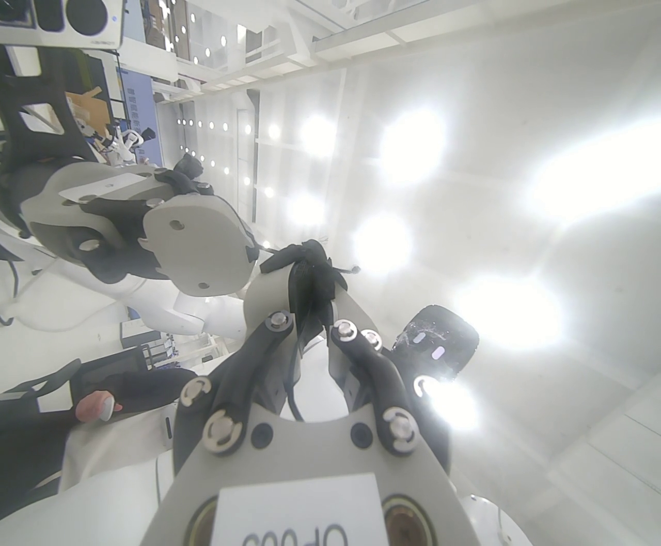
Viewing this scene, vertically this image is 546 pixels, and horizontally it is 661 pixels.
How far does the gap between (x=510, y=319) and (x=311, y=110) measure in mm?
5246

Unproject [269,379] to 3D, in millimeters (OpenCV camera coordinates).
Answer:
(-17, 39, 82)

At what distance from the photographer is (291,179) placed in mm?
5402

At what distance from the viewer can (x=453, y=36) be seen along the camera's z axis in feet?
10.557

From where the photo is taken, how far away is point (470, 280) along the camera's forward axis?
3785 mm

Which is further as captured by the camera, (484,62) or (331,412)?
(484,62)

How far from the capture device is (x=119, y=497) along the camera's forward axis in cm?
24.9

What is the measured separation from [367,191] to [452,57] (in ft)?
6.932

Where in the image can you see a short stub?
(348, 269)

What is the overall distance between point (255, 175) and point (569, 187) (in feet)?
19.140

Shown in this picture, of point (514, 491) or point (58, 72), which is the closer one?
point (58, 72)

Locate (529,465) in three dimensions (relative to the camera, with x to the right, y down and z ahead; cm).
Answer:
(352.2, 323.0, 383.1)

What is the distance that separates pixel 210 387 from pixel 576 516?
21.406 ft

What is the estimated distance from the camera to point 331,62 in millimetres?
4302

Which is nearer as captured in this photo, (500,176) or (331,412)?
(331,412)

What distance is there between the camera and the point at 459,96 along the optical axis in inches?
129.75

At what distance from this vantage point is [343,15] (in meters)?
3.759

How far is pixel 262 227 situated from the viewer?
20.799 ft
